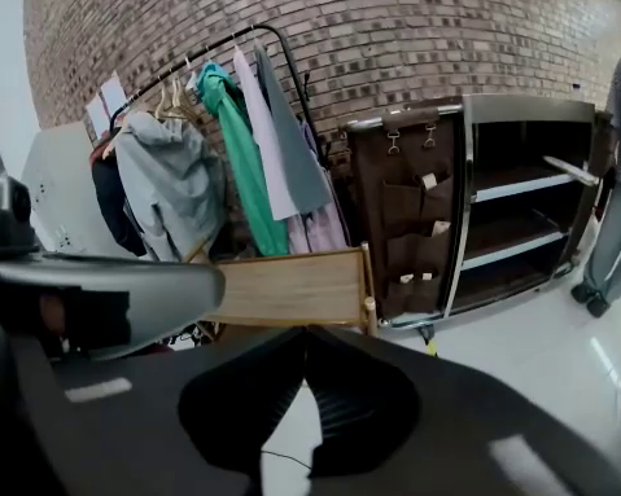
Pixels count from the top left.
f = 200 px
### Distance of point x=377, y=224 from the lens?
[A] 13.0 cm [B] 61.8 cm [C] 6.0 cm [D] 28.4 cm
B

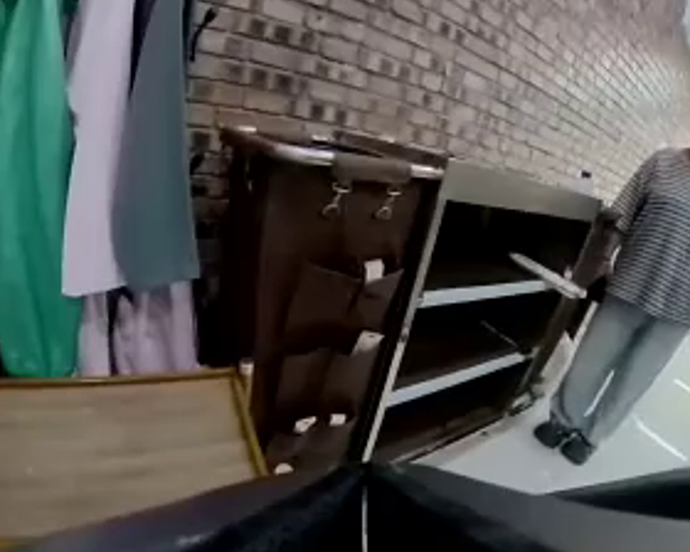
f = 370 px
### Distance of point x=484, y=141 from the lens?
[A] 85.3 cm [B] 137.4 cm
B

